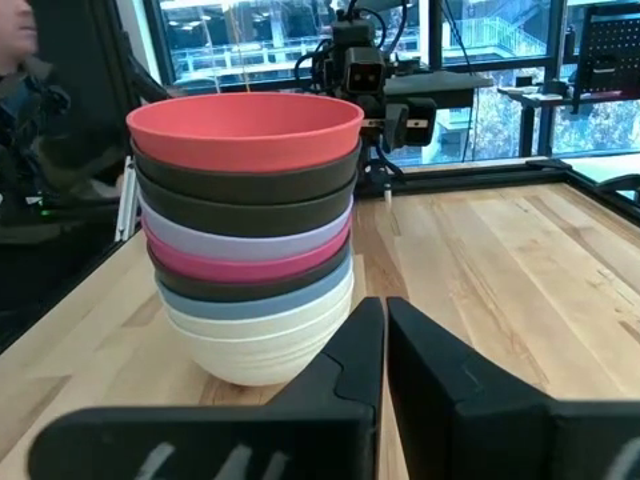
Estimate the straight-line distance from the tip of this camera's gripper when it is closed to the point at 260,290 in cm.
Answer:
17.3

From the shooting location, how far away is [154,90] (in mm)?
706

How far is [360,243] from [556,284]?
0.244 metres

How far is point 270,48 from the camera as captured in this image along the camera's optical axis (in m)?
3.404

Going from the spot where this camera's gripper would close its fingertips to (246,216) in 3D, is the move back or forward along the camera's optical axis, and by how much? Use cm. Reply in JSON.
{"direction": "forward", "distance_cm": 13.7}

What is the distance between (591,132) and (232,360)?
4.006m

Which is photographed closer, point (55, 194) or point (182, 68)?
point (55, 194)

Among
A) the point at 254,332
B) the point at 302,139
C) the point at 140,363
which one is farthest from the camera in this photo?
the point at 140,363

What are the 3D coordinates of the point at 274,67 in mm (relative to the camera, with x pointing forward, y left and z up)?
(3459, 361, 1373)

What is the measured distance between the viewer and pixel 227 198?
0.239m

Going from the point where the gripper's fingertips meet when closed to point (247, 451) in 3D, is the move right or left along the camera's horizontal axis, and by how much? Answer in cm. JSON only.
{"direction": "left", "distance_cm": 2.3}

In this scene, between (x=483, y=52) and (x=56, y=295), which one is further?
(x=483, y=52)

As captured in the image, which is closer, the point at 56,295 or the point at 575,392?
the point at 575,392

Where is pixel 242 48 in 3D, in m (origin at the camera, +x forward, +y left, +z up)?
(3.414, 0.606, 1.498)

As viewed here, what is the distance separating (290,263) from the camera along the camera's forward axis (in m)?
0.270

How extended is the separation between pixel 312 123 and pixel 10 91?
704 mm

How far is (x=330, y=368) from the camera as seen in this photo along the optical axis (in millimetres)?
68

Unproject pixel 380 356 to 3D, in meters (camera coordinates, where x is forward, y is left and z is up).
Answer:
(0.073, -0.010, -0.020)

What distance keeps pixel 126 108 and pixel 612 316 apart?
2.373 ft

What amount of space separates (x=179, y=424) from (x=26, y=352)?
0.488 meters

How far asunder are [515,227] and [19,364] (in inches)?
23.10

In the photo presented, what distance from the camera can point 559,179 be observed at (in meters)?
0.729

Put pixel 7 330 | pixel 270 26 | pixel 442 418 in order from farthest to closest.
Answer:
pixel 270 26 > pixel 7 330 > pixel 442 418

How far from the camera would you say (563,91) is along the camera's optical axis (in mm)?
2194

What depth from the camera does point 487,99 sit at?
337.6 cm

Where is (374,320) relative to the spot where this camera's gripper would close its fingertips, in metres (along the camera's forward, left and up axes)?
(-0.020, 0.006, 0.002)

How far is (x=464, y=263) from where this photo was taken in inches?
19.60
